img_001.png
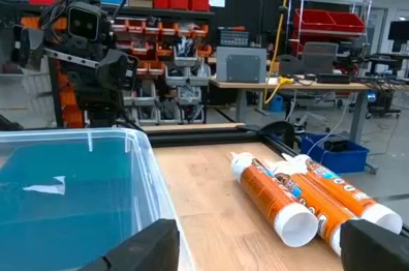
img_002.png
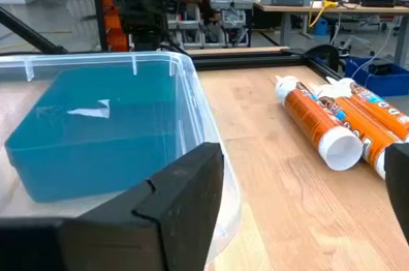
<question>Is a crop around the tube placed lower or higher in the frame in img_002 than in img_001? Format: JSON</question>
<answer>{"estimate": "higher"}</answer>
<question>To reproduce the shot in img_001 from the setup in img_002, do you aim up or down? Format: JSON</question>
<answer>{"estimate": "up"}</answer>
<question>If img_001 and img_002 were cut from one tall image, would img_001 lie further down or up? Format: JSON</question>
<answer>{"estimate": "up"}</answer>
